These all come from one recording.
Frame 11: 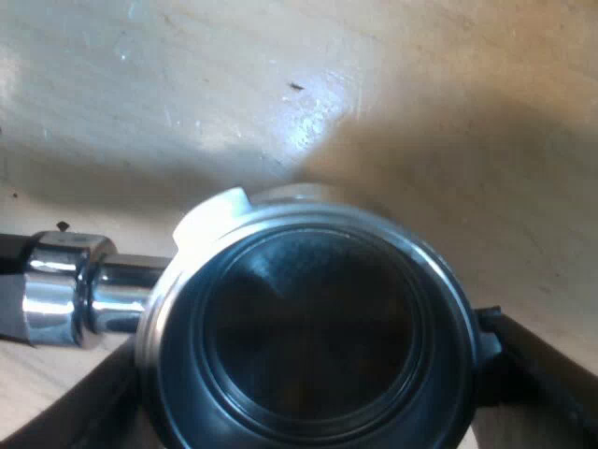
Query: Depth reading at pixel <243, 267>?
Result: Approx. 11.7 centimeters
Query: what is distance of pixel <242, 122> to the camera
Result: Approx. 17.8 centimeters
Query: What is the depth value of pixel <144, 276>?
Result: Approx. 12.5 centimeters
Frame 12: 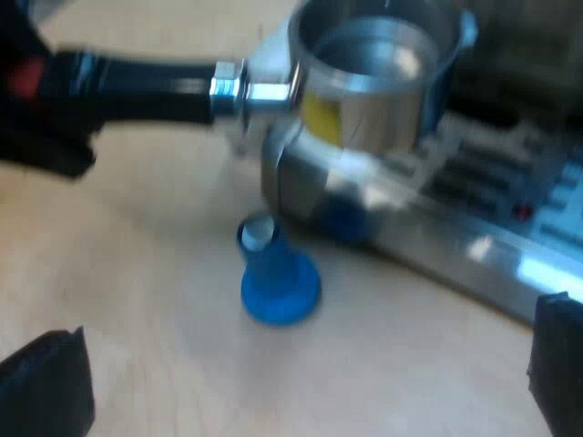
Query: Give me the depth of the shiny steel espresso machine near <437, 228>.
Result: Approx. 30.2 centimeters
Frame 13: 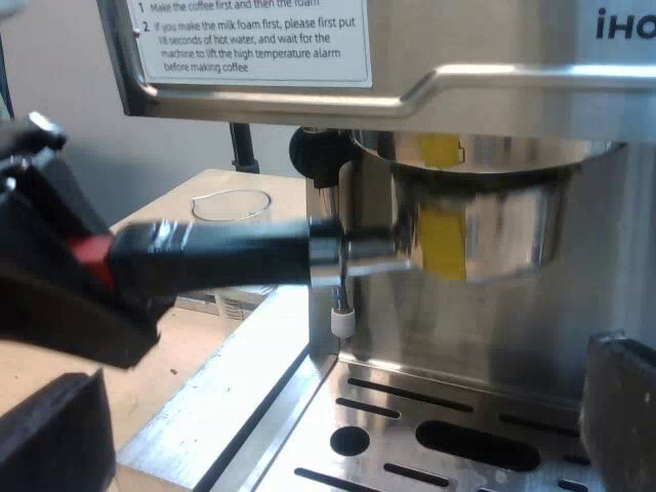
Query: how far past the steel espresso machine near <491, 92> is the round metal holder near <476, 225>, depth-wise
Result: Approx. 5.4 centimeters
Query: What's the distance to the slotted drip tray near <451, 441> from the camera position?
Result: Approx. 29.4 centimeters
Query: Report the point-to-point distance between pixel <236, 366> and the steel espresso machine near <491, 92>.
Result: Approx. 25.4 centimeters
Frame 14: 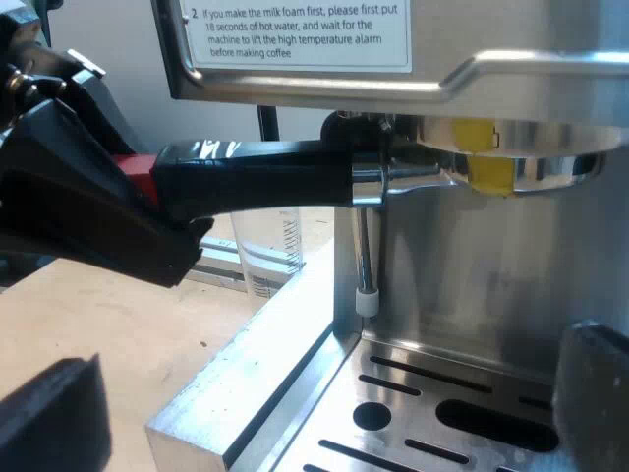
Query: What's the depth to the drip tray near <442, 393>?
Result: Approx. 30.6 centimeters
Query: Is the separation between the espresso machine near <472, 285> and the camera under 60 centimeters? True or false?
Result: True
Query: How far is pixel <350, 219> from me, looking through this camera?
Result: Approx. 32.3 centimeters
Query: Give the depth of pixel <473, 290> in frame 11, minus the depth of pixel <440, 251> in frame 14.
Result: -12.6 centimeters
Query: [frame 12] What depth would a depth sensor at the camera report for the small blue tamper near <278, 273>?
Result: Approx. 31.7 centimeters
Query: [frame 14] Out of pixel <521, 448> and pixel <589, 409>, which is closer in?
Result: Pixel <589, 409>
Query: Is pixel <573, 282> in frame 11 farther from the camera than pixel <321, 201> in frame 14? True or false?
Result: False
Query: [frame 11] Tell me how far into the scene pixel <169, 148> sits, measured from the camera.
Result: Approx. 18.4 centimeters
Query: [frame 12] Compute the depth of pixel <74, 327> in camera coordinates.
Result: Approx. 37.0 centimeters
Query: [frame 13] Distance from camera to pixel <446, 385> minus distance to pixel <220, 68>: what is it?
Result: Approx. 15.7 centimeters
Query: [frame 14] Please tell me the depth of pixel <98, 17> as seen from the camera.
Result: Approx. 129.1 centimeters
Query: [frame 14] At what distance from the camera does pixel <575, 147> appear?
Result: Approx. 17.9 centimeters
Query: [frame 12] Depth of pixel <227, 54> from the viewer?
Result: Approx. 49.3 centimeters
